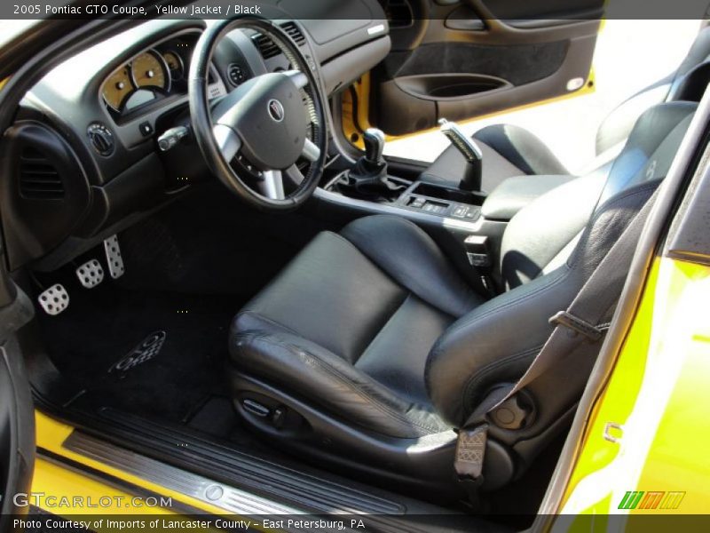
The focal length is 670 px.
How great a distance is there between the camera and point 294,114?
5.49ft

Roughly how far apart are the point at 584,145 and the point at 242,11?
199 cm

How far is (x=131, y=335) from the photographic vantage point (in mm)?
2055

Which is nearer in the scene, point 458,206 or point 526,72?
point 458,206

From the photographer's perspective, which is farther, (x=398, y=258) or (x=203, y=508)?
(x=398, y=258)

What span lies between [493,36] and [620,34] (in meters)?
1.01

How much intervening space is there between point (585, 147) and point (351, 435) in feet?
7.34

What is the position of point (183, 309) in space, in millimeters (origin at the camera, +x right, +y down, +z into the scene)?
(-558, 140, 2188)

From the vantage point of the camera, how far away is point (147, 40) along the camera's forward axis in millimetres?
1563

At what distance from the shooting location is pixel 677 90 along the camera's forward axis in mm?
1648

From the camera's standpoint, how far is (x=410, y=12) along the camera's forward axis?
274cm

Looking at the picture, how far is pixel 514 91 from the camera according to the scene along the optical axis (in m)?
2.90

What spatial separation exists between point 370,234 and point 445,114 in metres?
1.31

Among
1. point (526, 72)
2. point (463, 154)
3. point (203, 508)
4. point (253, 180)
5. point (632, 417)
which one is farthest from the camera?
point (526, 72)

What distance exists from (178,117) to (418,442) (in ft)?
3.26

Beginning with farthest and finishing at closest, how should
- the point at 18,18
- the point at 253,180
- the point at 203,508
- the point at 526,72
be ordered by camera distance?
the point at 526,72 > the point at 253,180 > the point at 203,508 > the point at 18,18

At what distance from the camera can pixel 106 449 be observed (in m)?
1.45

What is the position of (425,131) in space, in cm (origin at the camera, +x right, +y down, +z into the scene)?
(31, -59, 295)

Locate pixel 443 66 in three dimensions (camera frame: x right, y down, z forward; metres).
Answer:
(0.37, -0.85, 2.85)

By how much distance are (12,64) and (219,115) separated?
550 millimetres

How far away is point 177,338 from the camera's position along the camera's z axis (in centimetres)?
207

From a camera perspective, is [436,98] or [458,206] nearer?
[458,206]

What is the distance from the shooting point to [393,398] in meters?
1.38
